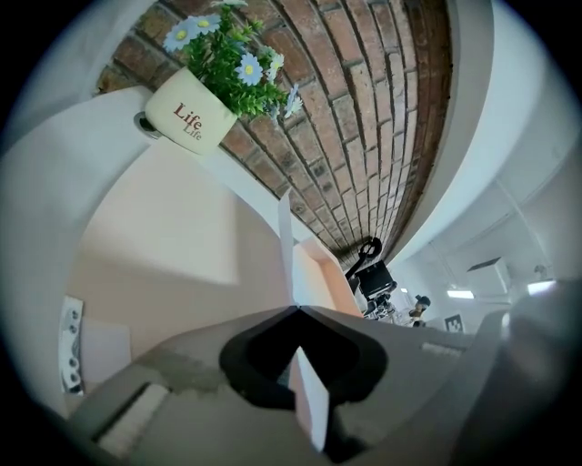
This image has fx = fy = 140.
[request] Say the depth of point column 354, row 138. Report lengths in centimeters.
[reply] 30.6
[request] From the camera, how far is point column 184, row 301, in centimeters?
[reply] 8.2
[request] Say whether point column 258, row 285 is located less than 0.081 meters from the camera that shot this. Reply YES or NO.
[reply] NO
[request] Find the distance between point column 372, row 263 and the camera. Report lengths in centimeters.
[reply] 178.5
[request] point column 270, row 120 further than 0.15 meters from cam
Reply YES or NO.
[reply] YES
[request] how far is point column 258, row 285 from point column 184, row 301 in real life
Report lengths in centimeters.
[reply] 9.2
